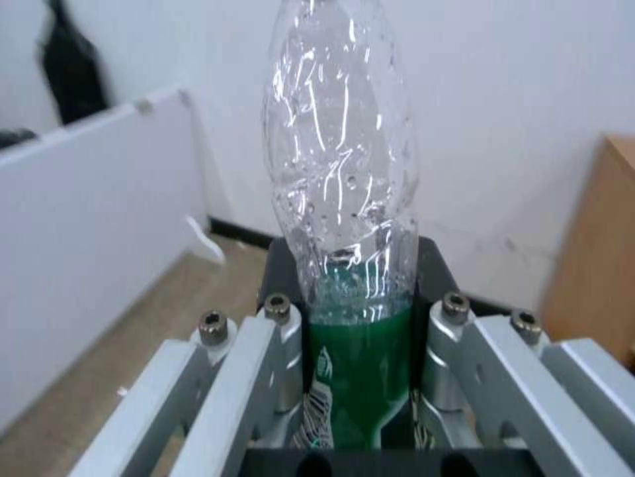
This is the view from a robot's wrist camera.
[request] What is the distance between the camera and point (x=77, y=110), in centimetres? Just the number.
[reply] 120.3
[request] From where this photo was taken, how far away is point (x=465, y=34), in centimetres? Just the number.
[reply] 70.3
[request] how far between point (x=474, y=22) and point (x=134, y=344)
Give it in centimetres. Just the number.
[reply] 103.7
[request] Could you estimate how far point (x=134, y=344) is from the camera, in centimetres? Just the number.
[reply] 88.2
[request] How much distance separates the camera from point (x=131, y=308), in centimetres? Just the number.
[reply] 96.0
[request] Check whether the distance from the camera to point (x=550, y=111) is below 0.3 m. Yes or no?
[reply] No.
